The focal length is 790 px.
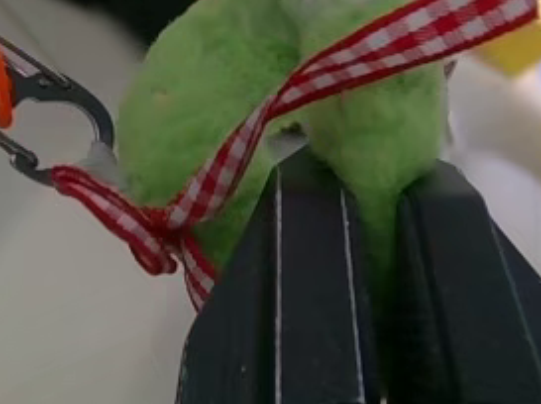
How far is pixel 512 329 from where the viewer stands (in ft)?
0.212

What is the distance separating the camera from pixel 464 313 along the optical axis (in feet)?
0.214

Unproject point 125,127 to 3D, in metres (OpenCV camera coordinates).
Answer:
(-0.022, -0.011, 0.117)

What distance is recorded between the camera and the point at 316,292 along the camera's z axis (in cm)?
6.7

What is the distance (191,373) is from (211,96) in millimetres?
52

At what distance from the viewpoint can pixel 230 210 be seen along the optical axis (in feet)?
0.332

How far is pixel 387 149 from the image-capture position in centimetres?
7.8

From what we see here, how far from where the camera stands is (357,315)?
6.5 centimetres

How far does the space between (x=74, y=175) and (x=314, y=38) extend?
0.166 ft

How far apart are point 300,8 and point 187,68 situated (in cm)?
2.4

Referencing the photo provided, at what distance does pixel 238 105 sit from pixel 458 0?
1.61 inches

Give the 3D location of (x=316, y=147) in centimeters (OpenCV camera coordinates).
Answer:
(0.5, -0.6, 8.4)

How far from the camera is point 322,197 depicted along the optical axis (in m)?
0.077

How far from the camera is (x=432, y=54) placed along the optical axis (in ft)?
0.246

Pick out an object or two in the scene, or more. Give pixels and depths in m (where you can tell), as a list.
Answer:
- red checked ribbon (397, 48): 0.076 m
- green plush keychain (288, 76)
